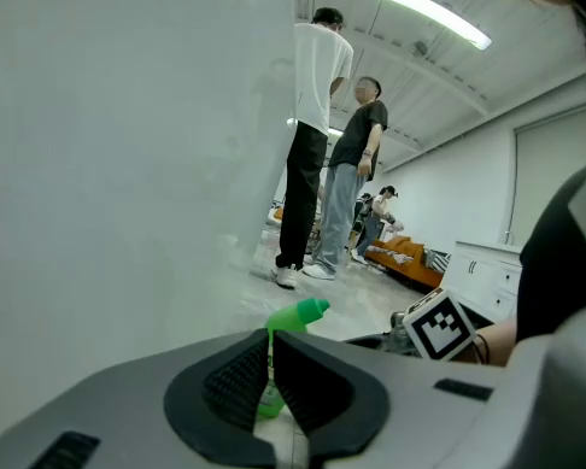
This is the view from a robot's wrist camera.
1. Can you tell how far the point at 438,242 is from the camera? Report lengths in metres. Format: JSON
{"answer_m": 2.663}
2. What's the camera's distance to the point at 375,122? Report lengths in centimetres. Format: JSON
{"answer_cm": 119.7}
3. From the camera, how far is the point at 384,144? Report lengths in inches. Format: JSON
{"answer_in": 159.2}
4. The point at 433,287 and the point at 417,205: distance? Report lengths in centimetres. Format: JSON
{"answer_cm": 194.4}
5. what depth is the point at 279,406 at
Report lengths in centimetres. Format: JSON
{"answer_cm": 22.3}
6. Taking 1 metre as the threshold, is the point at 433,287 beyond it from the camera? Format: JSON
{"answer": true}
